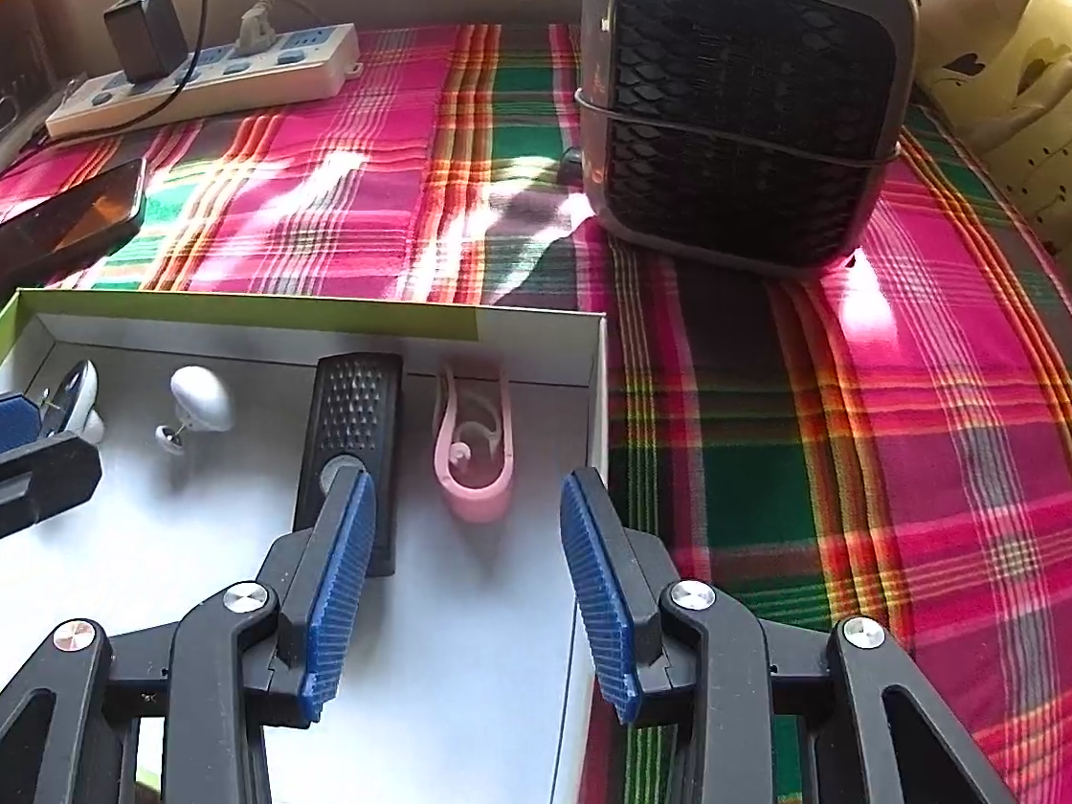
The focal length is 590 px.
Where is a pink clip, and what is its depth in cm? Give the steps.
Position in the image: (474, 447)
Endpoints: (470, 521), (478, 389)
Span in pixels = √((478 - 470)² + (521 - 389)²) = 132 px
True span ≈ 3.9 cm
Distance = focal length × true span / span in pixels = 590 × 3.9 / 132 = 17.4 cm
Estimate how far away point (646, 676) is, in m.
0.066
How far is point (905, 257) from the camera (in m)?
0.219
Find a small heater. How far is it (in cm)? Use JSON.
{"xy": [745, 89], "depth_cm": 15.9}
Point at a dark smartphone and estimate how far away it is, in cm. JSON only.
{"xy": [91, 218], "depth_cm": 27.5}
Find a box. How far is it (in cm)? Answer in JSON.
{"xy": [442, 763], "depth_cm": 12.1}
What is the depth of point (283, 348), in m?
0.199
